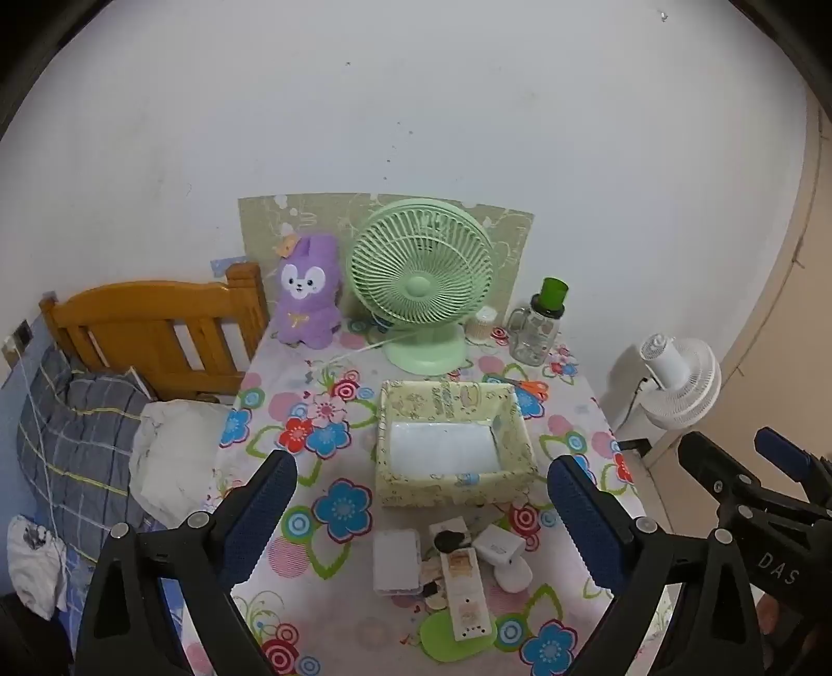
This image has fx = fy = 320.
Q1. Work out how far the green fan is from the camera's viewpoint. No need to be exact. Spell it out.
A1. forty-one centimetres

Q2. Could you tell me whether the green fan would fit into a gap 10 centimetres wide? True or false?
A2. false

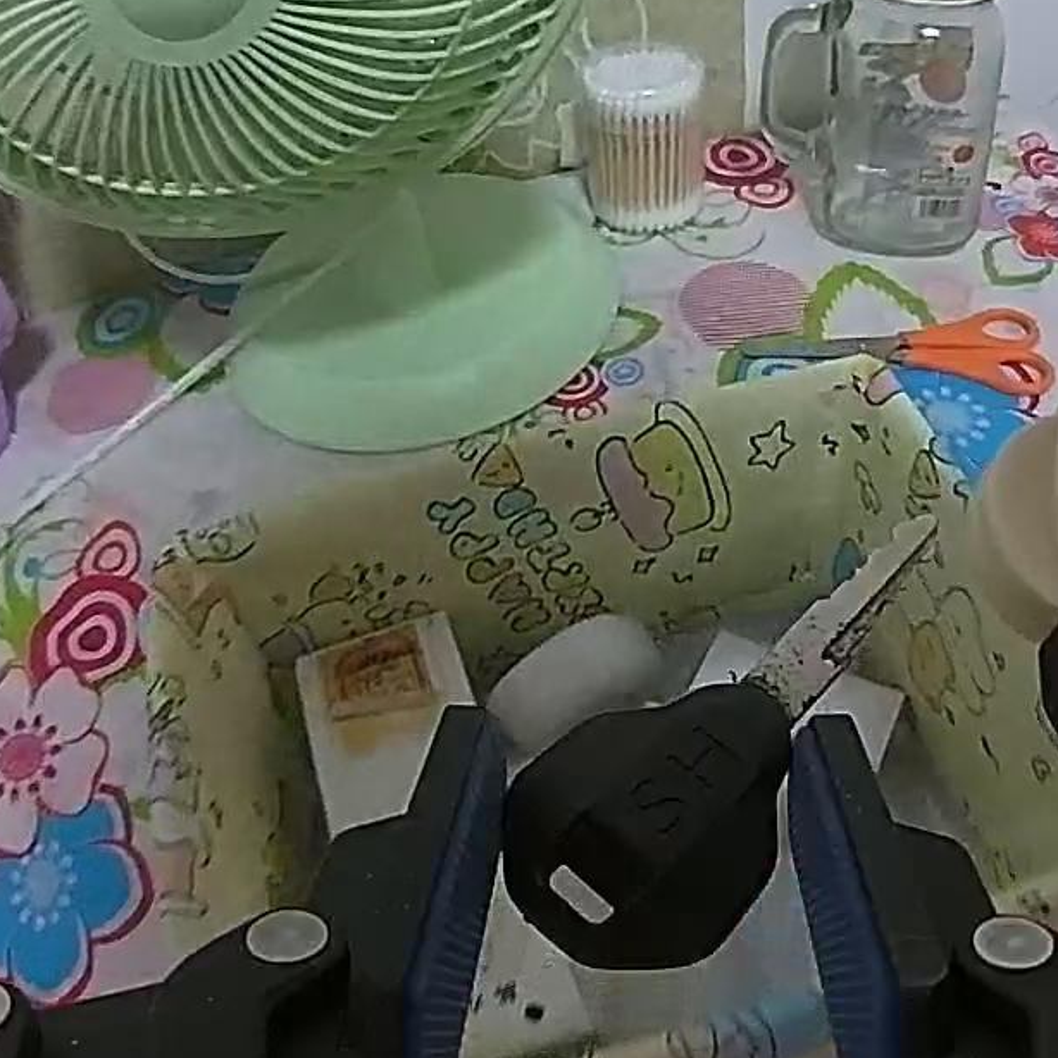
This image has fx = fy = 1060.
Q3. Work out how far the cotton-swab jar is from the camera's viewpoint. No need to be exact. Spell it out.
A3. forty-five centimetres

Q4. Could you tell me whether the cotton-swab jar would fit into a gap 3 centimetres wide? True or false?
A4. false

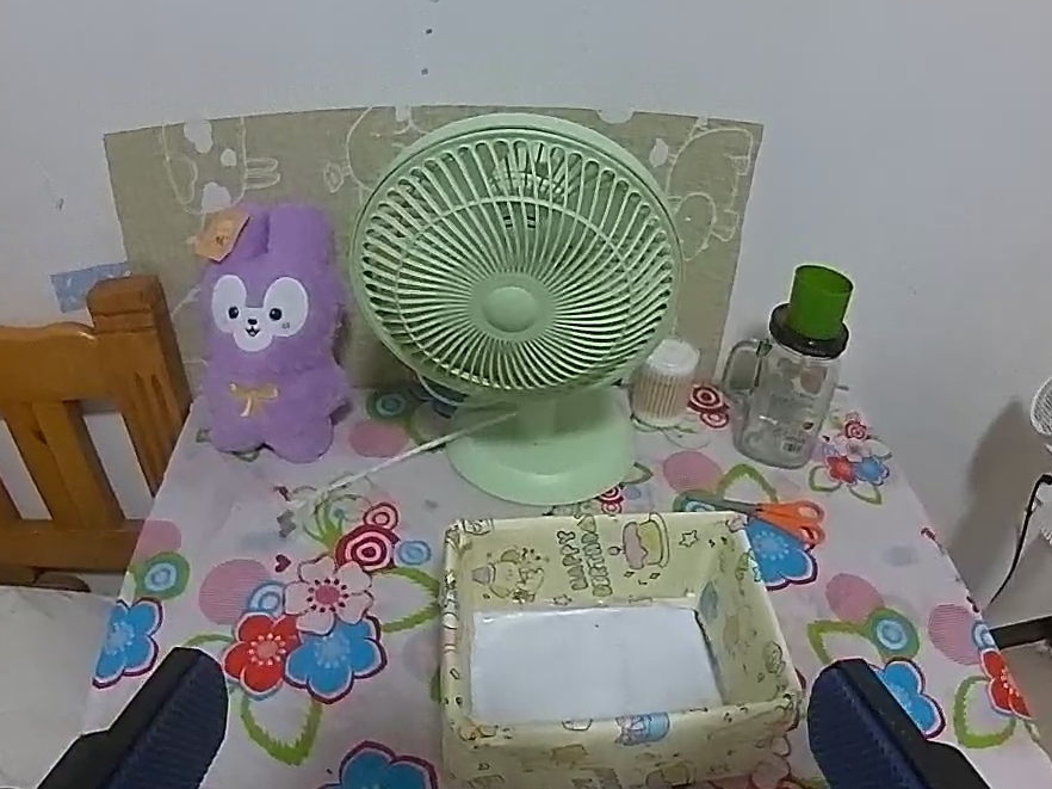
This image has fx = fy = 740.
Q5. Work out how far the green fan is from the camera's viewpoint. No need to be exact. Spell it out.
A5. forty-two centimetres

